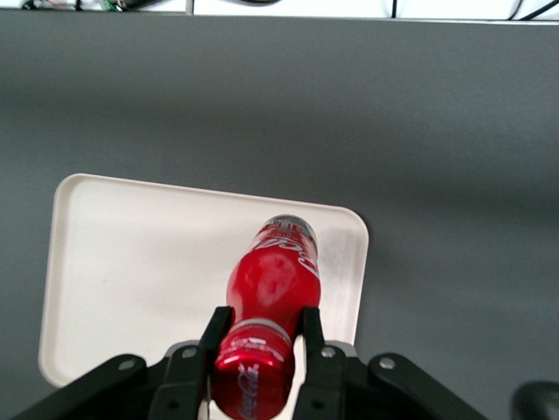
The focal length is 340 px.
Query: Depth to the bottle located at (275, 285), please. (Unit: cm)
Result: 14.7 centimeters
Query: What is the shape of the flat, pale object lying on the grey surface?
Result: It is rectangular with rounded corners.
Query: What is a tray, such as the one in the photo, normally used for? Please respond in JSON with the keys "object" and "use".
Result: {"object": "tray", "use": "holding or carrying items"}
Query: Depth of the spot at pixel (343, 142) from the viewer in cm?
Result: 37.1 centimeters
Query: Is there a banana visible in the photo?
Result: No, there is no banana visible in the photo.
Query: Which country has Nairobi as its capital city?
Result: Kenya
